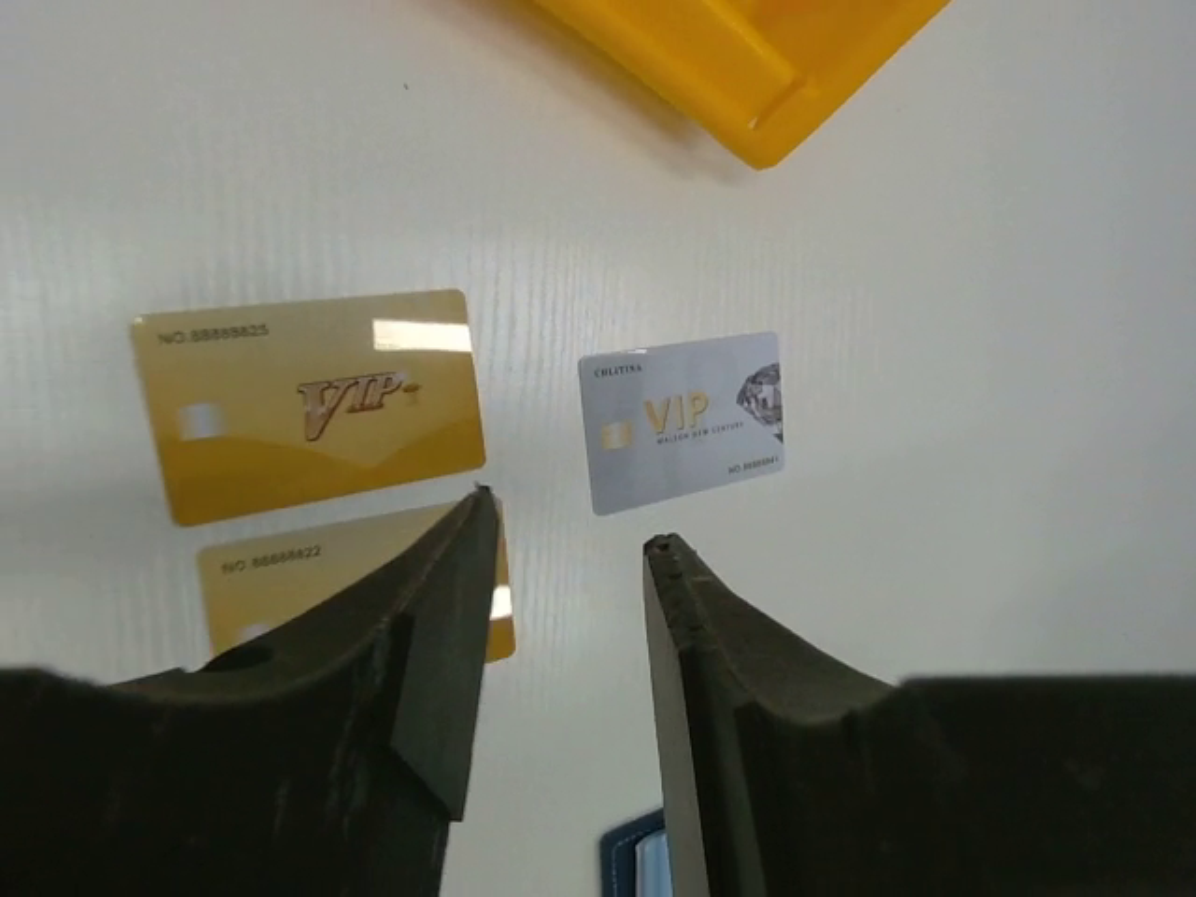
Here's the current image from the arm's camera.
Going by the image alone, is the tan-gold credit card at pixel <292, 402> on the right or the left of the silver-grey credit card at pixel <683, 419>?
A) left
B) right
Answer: A) left
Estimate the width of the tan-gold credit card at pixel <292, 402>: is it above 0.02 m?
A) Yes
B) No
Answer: A) Yes
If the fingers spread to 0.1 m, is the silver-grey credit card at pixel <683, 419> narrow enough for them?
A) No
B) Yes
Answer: B) Yes
